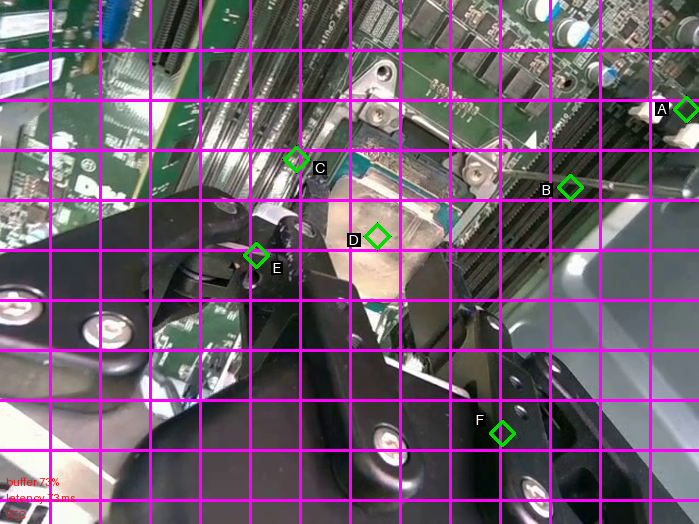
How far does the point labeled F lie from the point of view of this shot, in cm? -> 7.6 cm.
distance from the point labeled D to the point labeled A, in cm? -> 12.7 cm.
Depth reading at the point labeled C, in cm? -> 17.1 cm.
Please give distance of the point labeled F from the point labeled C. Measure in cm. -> 12.7 cm.
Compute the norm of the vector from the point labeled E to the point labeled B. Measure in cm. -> 14.2 cm.
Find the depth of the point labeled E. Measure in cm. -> 10.4 cm.
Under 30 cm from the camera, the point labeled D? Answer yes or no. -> Yes.
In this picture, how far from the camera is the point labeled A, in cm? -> 16.1 cm.
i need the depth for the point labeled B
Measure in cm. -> 18.1 cm.
